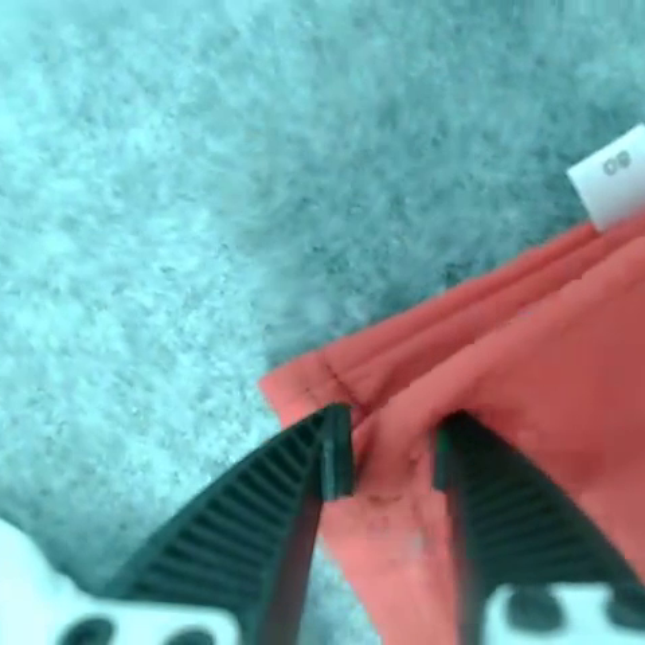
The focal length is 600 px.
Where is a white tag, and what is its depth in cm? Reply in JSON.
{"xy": [622, 178], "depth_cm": 11.7}
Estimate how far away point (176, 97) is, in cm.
12.6
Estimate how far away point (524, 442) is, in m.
0.127
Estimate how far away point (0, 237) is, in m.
0.137
